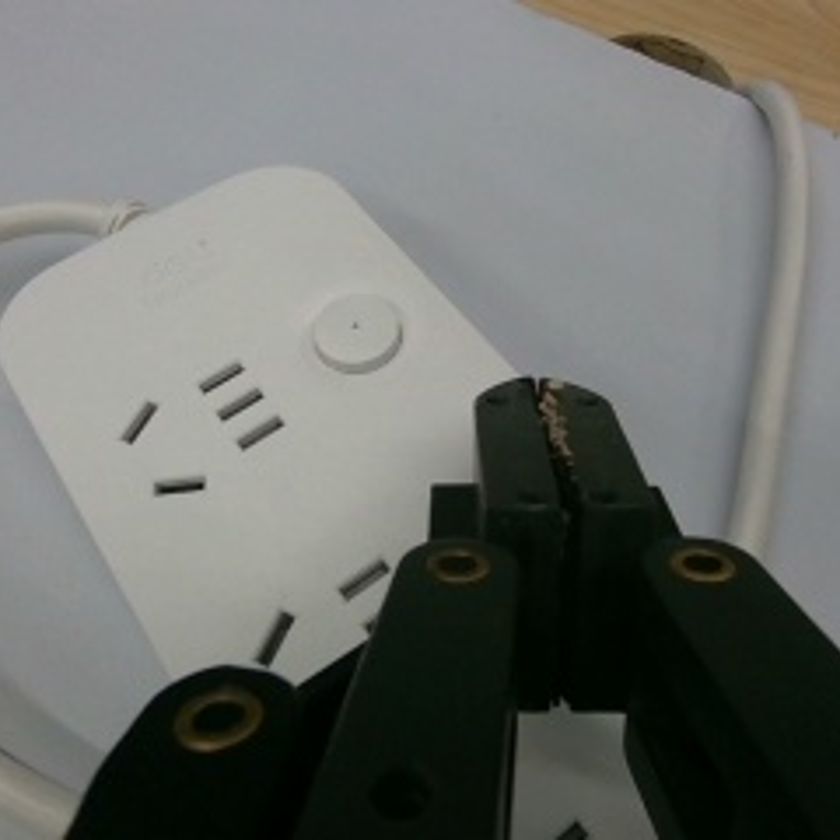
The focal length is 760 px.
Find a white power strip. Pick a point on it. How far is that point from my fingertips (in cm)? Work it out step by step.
Where the fingertips would meet: at (535, 463), depth ≈ 11.2 cm
White power strip: at (260, 474), depth ≈ 11.4 cm
Ahead = object depth − fingertip depth = 11.4 − 11.2 = 0.2 cm
Right of the fingertips ≈ -4.1 cm
Down from the fingertips ≈ 0.2 cm
Distance = √(ahead² + right² + down²) = √(0.2² + (-4.1)² + 0.2²) = 4.1 cm
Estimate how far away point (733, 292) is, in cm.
17.3
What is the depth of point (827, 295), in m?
0.174
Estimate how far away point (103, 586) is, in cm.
13.9
